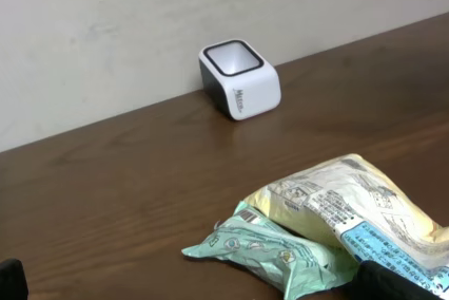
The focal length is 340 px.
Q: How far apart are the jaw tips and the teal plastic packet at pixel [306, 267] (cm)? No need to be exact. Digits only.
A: 18
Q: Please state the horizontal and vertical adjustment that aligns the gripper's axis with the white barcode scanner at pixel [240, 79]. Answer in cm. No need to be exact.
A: right by 8, down by 4
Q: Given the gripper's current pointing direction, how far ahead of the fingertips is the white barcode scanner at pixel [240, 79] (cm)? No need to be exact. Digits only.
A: 41
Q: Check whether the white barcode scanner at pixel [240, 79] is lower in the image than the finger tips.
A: no
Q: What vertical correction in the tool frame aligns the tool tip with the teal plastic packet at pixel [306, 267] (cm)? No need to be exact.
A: down by 10
